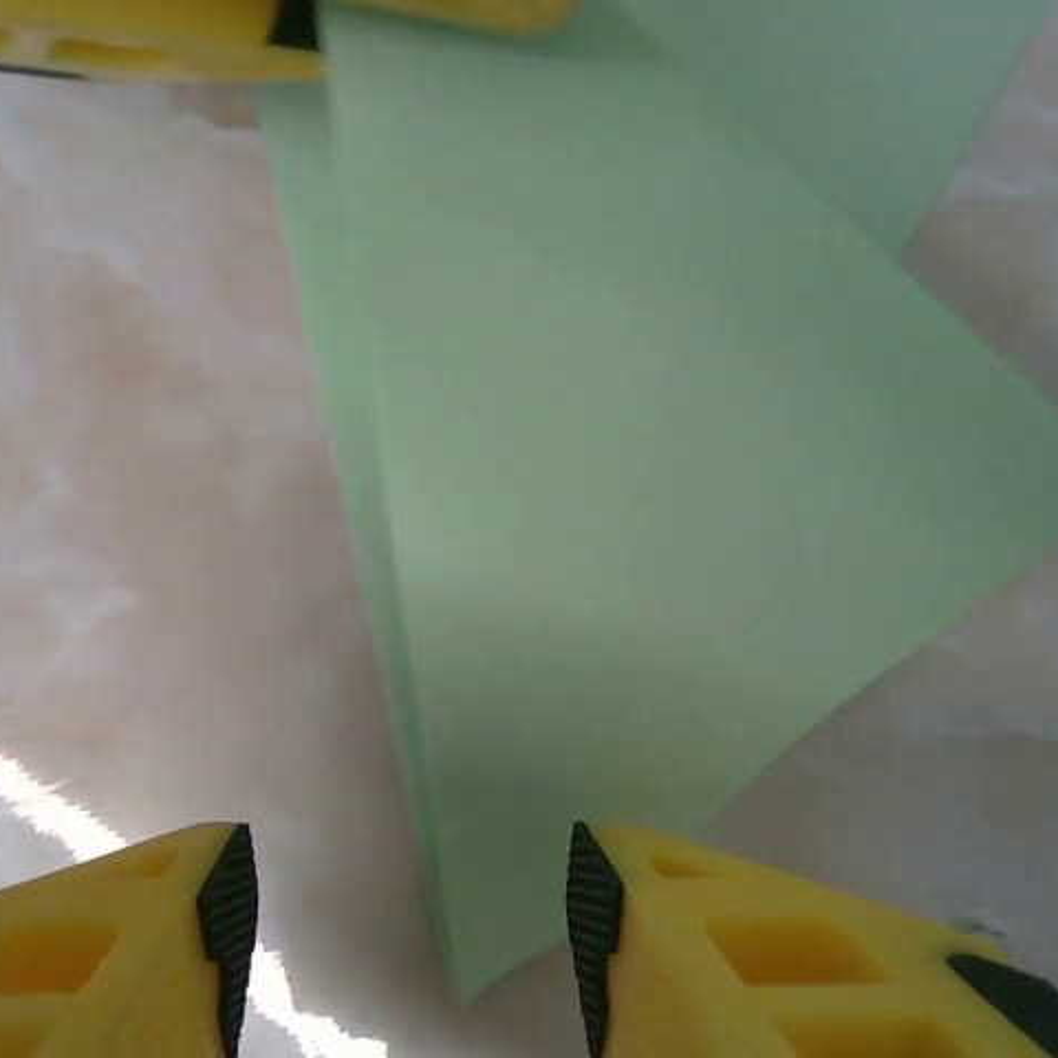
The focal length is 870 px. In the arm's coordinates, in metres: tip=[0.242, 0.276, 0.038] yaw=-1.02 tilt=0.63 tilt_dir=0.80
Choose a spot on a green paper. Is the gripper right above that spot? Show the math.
Green paper: pixel (871, 93)
Spot straight below the gripper: (447, 822)
Offset right in the picture ≈ 0.064 m
Offset up in the picture ≈ 0.104 m
Picture right, in the arm's axes = (cos(yaw), sin(yaw)) = (cos(-1.02), sin(-1.02)) = (0.523, -0.852)
Picture up, in the arm's axes = (-sin(yaw), cos(yaw)) = (0.852, 0.523)
Move = offset right * picture right + offset up * picture up = 0.064 * (0.523, -0.852) + 0.104 * (0.852, 0.523) = (0.122, 0.000) m
New position = tip + move = (0.242, 0.276) + (0.122, 0.000) = (0.364, 0.276) m
Distance to move = sqrt(0.122^2 + 0.000^2) = 0.122 m
Lined up (within 0.02 m)? 0.122 >= 0.02, so no
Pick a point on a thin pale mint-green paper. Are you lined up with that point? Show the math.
Thin pale mint-green paper: pixel (704, 468)
Spot straight below the gripper: (447, 822)
Offset right in the picture ≈ 0.037 m
Offset up in the picture ≈ 0.049 m
Picture right, in the arm's axes = (cos(yaw), sin(yaw)) = (cos(-1.02), sin(-1.02)) = (0.523, -0.852)
Picture up, in the arm's axes = (-sin(yaw), cos(yaw)) = (0.852, 0.523)
Move = offset right * picture right + offset up * picture up = 0.037 * (0.523, -0.852) + 0.049 * (0.852, 0.523) = (0.061, -0.006) m
New position = tip + move = (0.242, 0.276) + (0.061, -0.006) = (0.303, 0.270) m
Distance to move = sqrt(0.061^2 + (-0.006)^2) = 0.061 m
Lined up (within 0.02 m)? 0.061 >= 0.02, so no
